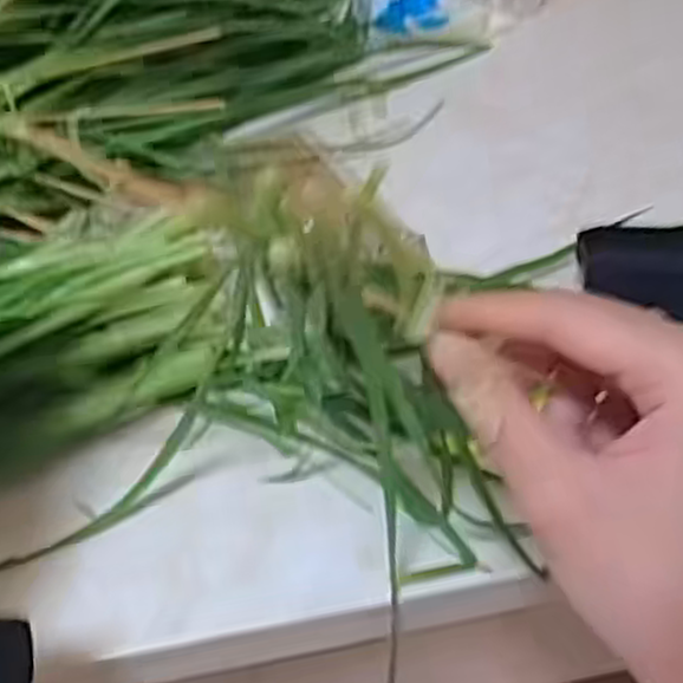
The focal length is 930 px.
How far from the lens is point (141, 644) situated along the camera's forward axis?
1.120 feet

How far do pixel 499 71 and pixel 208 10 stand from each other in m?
0.211

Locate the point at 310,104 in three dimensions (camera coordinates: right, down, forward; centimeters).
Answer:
(-2.1, -16.0, 62.4)

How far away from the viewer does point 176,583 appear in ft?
1.178

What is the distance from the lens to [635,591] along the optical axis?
22.9cm

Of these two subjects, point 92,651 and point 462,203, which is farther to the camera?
point 462,203

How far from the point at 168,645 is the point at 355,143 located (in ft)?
1.170

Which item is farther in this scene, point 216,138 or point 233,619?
point 216,138

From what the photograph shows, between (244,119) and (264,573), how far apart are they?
1.157 ft

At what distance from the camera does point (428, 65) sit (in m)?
0.689

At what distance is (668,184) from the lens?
22.27 inches

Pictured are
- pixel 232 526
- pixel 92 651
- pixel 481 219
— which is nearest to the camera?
pixel 92 651

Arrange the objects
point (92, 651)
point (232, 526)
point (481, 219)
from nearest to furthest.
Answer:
point (92, 651), point (232, 526), point (481, 219)

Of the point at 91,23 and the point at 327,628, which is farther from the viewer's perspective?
the point at 91,23

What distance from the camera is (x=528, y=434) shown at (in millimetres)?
244

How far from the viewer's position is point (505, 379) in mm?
250

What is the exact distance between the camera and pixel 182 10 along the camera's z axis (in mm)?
621

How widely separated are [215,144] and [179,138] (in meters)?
0.025

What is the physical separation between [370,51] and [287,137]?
14.2 cm

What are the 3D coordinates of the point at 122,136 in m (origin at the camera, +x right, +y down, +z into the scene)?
(-0.128, -0.120, 0.536)

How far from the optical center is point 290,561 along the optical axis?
0.365 m

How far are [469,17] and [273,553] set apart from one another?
485mm

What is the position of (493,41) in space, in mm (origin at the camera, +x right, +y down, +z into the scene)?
(116, -230, 714)
